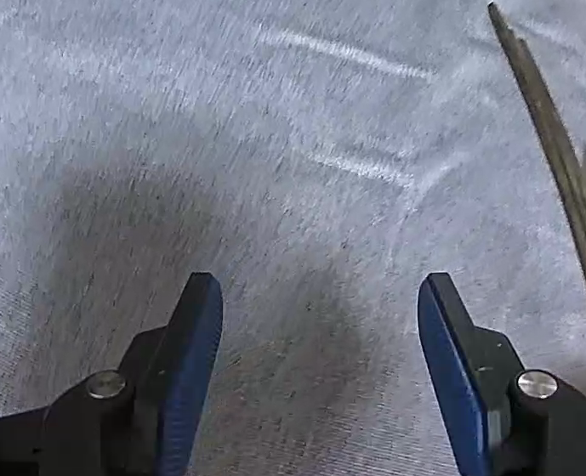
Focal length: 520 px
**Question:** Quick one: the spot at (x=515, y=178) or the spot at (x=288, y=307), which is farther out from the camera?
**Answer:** spot at (x=515, y=178)

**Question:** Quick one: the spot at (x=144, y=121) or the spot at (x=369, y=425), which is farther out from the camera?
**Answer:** spot at (x=144, y=121)

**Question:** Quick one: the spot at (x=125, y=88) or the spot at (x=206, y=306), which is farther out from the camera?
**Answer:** spot at (x=125, y=88)

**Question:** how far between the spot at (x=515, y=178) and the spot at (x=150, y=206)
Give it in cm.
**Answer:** 18.0

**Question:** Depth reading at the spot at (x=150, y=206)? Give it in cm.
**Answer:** 19.6

